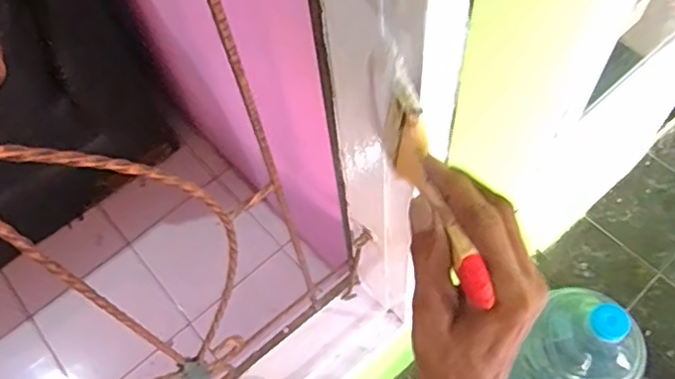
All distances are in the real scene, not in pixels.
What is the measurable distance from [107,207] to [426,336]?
1426 millimetres

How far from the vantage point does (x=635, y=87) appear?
1642 mm

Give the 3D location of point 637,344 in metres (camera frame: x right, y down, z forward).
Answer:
(0.546, 0.282, 1.044)

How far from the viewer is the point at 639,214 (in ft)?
5.380

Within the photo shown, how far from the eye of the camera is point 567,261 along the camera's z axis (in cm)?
148.2

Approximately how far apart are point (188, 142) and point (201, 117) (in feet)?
0.267

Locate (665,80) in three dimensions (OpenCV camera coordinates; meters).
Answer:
(0.949, -0.314, 1.661)

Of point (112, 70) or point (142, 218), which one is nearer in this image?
point (112, 70)

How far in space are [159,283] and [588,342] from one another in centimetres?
107.3

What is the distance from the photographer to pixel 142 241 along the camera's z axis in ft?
5.137

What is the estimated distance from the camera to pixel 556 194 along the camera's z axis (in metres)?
1.548

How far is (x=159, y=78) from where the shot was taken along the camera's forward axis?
1310 mm

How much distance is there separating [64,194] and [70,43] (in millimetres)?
479

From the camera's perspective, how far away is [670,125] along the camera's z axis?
1.783 m

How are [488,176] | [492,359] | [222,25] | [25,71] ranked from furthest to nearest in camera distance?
[25,71]
[488,176]
[222,25]
[492,359]

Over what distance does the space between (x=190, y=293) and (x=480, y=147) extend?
109.1 centimetres

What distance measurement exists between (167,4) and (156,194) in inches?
22.07

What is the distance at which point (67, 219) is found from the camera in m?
1.542

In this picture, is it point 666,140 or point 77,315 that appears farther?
point 666,140

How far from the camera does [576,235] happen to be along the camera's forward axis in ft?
5.371

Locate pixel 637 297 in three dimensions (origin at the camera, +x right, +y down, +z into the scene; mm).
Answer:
(765, 274, 1463)

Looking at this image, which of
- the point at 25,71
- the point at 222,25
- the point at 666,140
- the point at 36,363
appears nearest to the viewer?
the point at 222,25

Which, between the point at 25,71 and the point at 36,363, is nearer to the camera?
the point at 25,71
